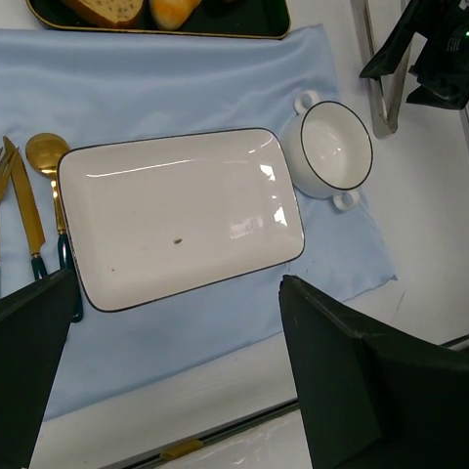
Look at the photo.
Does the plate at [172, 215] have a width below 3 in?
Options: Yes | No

No

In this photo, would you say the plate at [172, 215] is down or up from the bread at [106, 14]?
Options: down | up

down

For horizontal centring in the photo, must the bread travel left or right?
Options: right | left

right

